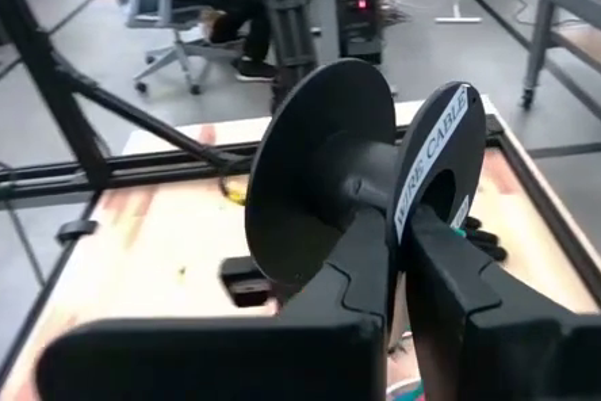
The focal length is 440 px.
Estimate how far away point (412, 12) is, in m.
3.965
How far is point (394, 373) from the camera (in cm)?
49.4
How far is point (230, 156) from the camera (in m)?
0.813
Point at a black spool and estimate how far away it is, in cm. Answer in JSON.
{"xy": [335, 168], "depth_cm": 12.5}
